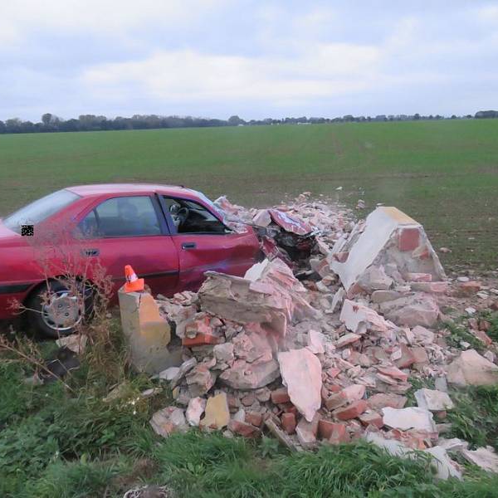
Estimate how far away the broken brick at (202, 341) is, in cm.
371.1
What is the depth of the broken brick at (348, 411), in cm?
335.2
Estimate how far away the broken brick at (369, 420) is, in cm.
331.6
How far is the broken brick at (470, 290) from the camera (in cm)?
588.3
